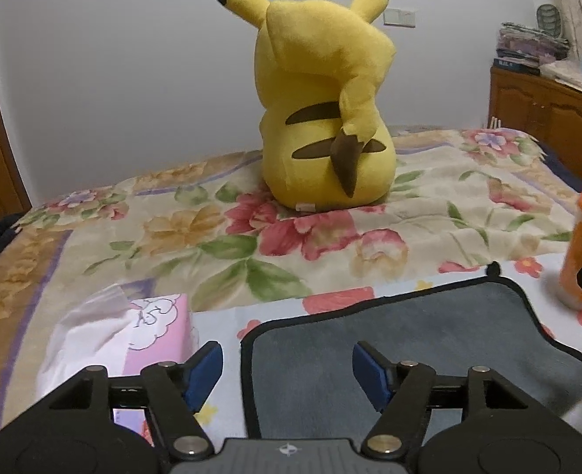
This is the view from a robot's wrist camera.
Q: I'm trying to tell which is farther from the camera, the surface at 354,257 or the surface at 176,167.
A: The surface at 176,167.
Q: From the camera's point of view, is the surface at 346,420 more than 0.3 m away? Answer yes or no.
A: No.
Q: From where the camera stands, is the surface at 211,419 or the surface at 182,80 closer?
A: The surface at 211,419.
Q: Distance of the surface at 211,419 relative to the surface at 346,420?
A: 0.104 m.
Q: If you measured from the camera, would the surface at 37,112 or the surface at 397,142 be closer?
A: The surface at 397,142.
